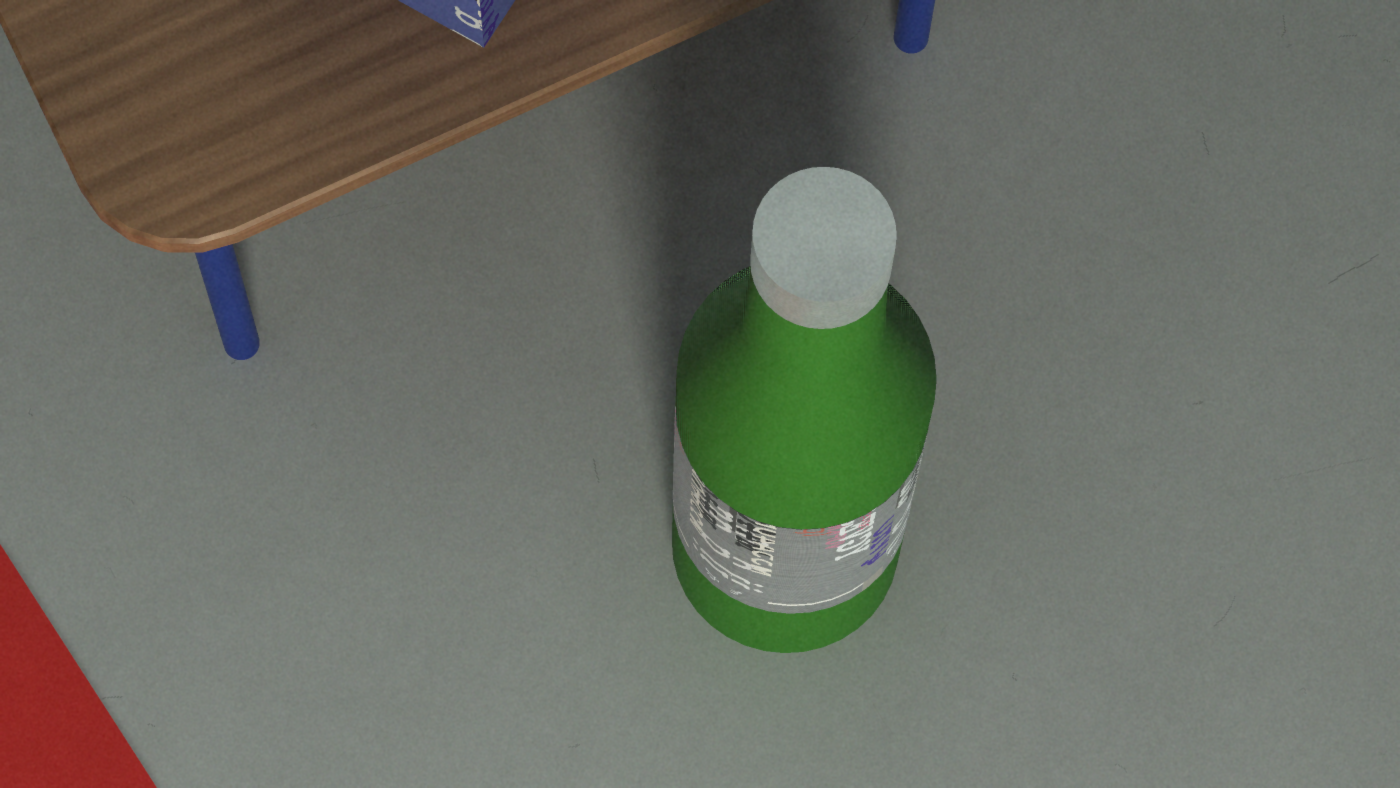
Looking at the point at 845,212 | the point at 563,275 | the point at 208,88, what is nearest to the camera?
the point at 845,212

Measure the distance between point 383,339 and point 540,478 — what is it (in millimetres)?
58

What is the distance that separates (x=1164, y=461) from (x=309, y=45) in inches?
10.26

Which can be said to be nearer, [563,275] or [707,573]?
[707,573]

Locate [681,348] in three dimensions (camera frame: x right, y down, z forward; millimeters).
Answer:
(-4, -10, 905)

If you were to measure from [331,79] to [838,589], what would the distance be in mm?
178

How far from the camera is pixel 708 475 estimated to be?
0.911m

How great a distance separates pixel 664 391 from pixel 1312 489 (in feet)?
0.571

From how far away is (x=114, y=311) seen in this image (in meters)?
1.053

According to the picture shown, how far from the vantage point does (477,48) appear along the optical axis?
0.943 meters

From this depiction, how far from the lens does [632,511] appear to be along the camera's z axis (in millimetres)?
1038

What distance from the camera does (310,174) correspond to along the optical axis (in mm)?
932

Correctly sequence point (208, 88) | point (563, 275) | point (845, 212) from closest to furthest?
point (845, 212), point (208, 88), point (563, 275)

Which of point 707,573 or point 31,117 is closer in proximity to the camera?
point 707,573

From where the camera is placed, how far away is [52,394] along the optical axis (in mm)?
1045

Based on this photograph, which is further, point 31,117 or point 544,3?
point 31,117

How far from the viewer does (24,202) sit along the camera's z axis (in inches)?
41.83

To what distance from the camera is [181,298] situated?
1.054 metres

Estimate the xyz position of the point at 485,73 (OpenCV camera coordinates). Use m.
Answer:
(-0.051, -0.077, 0.941)

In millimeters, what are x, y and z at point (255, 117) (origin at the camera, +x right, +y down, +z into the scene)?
(-106, -66, 936)

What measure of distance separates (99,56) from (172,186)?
0.126 ft

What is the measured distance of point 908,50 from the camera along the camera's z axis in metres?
1.078

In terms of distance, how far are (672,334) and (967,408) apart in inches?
3.21
